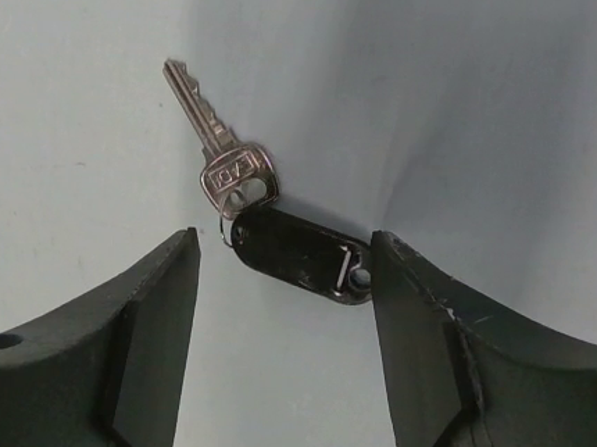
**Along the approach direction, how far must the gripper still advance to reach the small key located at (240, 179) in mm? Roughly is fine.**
approx. 26 millimetres

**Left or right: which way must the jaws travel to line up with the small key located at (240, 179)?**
left

